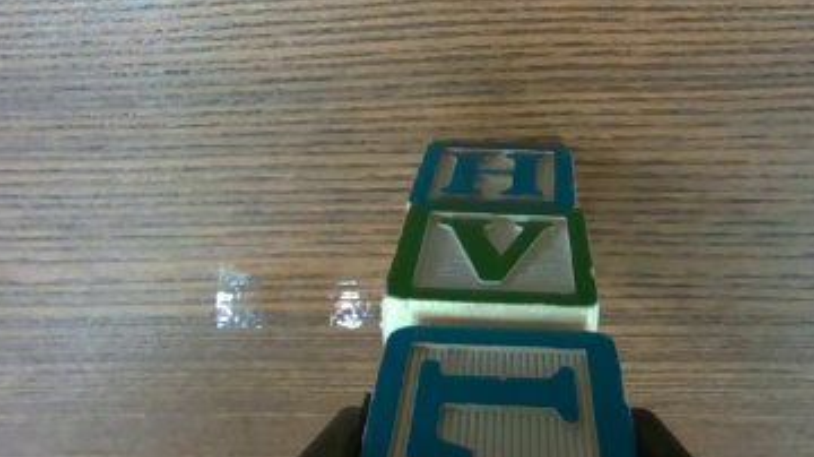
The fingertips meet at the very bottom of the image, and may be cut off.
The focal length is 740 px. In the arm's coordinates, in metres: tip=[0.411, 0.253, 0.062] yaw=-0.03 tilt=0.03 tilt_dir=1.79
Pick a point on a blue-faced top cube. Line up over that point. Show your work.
Blue-faced top cube: pixel (514, 175)
Going straight down, the gripper lands at: (503, 206)
Gap right in the image ≈ 0.002 m
Gap up in the image ≈ 0.017 m
Image right, in the arm's axes = (cos(yaw), sin(yaw)) = (cos(-0.03), sin(-0.03)) = (1.000, -0.030)
Image up, in the arm's axes = (-sin(yaw), cos(yaw)) = (0.030, 1.000)
Move = gap right · image right + gap up · image up = 0.002 · (1.000, -0.030) + 0.017 · (0.030, 1.000) = (0.003, 0.017) m
New position = tip + move = (0.411, 0.253) + (0.003, 0.017) = (0.414, 0.270) m
Length of the move = √(0.003² + 0.017²) = 0.017 m
Lined up before moving (within 0.02 m)? 0.017 < 0.02, so yes
